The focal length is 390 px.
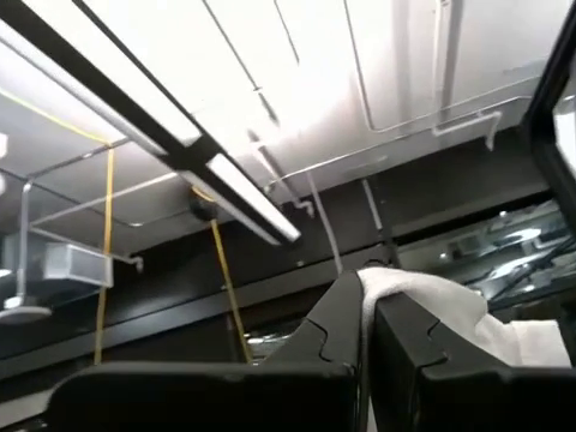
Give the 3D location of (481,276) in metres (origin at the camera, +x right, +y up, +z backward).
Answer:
(1.899, -0.593, -3.630)

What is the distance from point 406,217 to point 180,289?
93.26 inches

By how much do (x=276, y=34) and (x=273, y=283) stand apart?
7.787ft

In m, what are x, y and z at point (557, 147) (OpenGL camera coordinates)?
(0.486, 0.125, -0.655)

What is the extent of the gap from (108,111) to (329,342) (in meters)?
1.210

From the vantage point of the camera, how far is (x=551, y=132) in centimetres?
66.4

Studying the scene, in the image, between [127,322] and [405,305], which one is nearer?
[405,305]

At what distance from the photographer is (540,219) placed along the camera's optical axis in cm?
359.5

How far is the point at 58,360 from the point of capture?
3.964 m

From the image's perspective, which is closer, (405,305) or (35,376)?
(405,305)

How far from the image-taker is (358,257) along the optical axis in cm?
382.3

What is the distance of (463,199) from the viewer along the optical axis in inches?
146.43

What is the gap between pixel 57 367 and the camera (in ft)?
13.065

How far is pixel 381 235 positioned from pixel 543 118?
126.82 inches

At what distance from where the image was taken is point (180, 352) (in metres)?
3.796

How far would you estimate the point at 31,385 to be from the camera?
396.6cm

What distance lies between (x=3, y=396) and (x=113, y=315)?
126.4cm

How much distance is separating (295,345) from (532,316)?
4.145 metres

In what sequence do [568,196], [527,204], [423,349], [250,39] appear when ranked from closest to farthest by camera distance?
[423,349], [568,196], [250,39], [527,204]

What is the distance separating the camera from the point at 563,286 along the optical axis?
3395 millimetres

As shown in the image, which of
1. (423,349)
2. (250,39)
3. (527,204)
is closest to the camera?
(423,349)

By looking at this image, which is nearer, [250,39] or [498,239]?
[250,39]

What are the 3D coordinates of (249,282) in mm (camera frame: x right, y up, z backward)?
(-374, -657, -3884)
